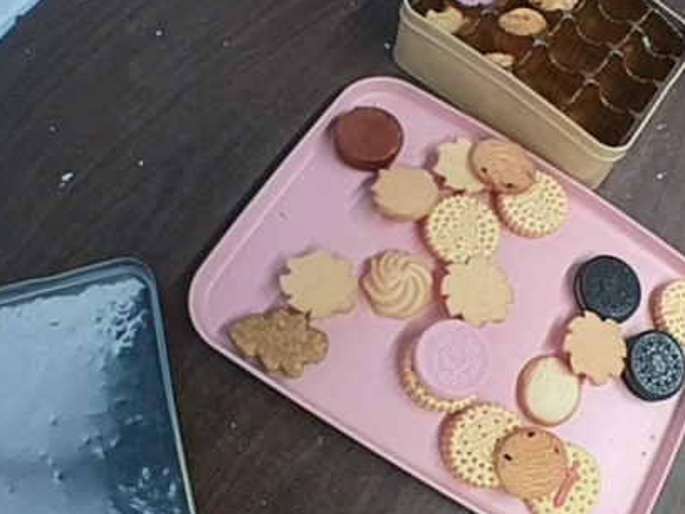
**Question:** Determine the distance from the spot at pixel (141, 377) to the silver lid near (47, 422).
A) 1.3 inches
B) 2.6 inches
**Answer:** B) 2.6 inches

**Question:** Determine the distance from the spot at pixel (430, 277) to the gold tin near (492, 86).
A) 2.6 inches
B) 5.3 inches
**Answer:** B) 5.3 inches

**Question:** Determine the distance from the spot at pixel (608, 89) to the pink tray near (326, 220).
A) 2.1 inches
B) 4.2 inches
C) 8.4 inches
D) 16.7 inches
**Answer:** C) 8.4 inches

